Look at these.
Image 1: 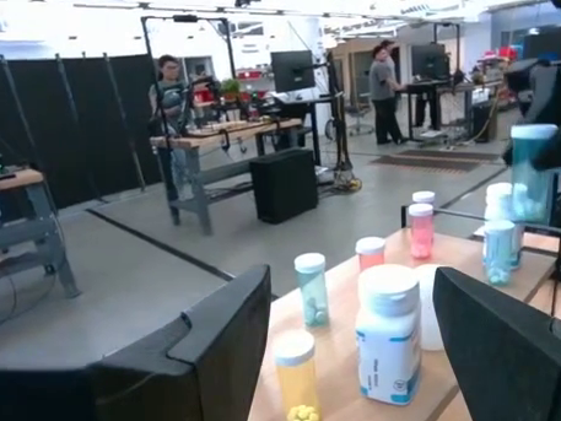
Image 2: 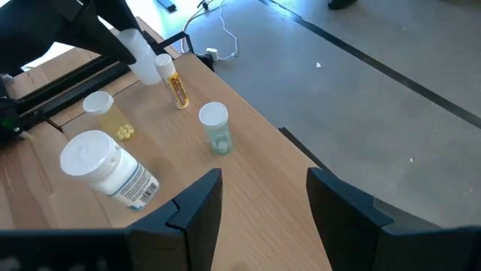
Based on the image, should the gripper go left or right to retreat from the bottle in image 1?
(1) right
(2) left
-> (2)
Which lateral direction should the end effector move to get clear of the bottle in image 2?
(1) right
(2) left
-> (1)
